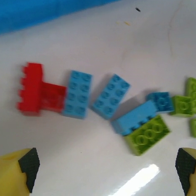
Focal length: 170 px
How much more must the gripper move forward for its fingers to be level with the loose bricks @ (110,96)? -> The loose bricks @ (110,96): 14.5 cm.
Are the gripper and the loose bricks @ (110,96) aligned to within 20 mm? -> no
